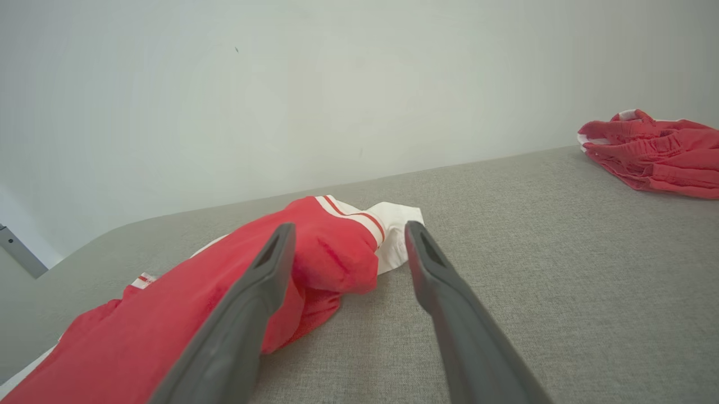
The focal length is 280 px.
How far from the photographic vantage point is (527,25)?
441 mm

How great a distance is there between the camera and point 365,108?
0.544m

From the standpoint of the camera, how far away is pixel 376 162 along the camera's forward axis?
0.596m

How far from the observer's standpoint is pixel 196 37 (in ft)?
1.716

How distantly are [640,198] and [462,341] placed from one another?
30.4cm

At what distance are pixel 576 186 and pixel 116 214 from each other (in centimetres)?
107.7

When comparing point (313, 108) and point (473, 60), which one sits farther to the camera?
point (313, 108)

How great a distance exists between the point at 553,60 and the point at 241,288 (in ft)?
1.991

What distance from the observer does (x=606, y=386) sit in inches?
5.41

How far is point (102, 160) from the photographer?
69.9cm

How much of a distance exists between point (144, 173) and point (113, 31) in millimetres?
320

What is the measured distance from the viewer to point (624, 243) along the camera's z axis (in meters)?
0.206

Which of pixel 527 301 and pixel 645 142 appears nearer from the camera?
pixel 527 301

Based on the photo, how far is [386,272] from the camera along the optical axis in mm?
240

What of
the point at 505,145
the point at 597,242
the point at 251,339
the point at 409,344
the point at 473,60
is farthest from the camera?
the point at 505,145

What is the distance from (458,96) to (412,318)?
0.461 meters

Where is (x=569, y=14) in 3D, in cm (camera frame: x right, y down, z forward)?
(34.0, -33.9, 42.3)

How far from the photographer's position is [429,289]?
83mm

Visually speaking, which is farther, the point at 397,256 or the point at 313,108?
the point at 313,108

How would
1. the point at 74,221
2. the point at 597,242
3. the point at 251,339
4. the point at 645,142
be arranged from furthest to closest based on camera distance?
the point at 74,221 → the point at 645,142 → the point at 597,242 → the point at 251,339

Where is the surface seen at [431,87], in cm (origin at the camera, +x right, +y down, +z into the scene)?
(13.4, -25.4, 50.9)

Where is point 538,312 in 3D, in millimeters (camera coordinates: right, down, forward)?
(119, 60, 179)

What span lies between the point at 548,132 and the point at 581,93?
79mm
